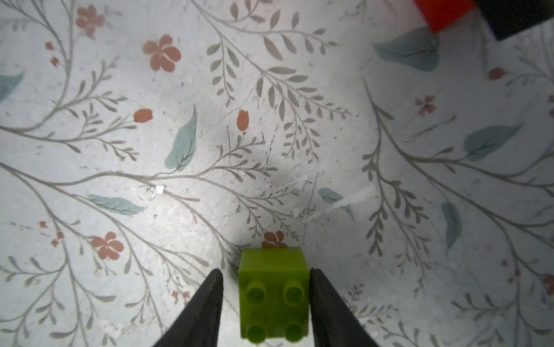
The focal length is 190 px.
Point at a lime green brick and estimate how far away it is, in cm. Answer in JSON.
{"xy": [274, 271], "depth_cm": 8.4}
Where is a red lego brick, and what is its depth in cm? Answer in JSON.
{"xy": [441, 12], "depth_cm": 8.8}
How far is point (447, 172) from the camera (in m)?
0.103
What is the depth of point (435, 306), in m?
0.111
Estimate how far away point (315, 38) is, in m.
0.094
